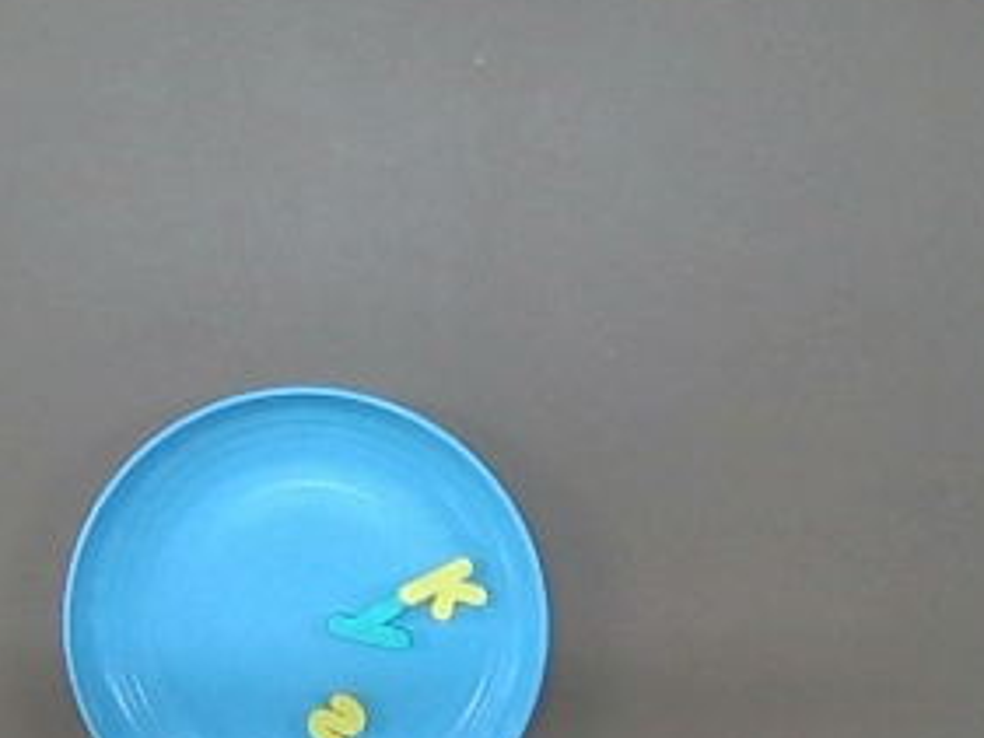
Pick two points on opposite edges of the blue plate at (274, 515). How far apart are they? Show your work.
Actual size ≈ 19.7 cm
Edge pixels: (64, 626), (548, 626)
Size in the image = 548 - 64 = 484 px
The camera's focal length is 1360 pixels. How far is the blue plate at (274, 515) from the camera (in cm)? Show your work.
Depth = focal length * actual size / size in the image = 1360 * 19.7 / 484 = 55.4 cm
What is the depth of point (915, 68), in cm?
54.9
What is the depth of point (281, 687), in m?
0.574
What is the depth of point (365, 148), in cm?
55.6
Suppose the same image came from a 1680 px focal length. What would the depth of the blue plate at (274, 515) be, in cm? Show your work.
Depth = focal length * actual size / size in the image = 1680 * 19.7 / 484 = 68.4 cm
